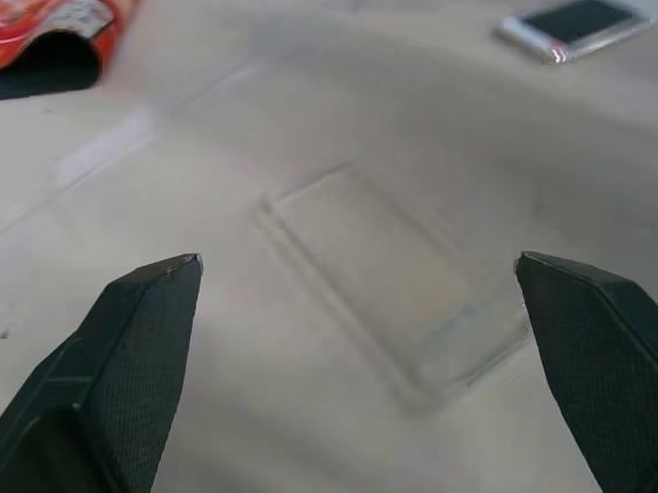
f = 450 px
What's the length of the vector from the case seen at [396, 282] to the phone seen at [575, 23]?

25 cm or so.

Is the phone seen at [575, 23] located more distant from the camera compared to the spot at pixel [121, 297]? (Y/N)

Y

How far do you reckon the spot at pixel [406, 382] is from the spot at pixel [356, 281]?

Somewhere around 5 cm.

How far into the scene is the case seen at [396, 282], counting from the camera?

That's 18 cm.

Calculate the distance from the spot at pixel [121, 297] to the spot at pixel [367, 35].

~28 cm

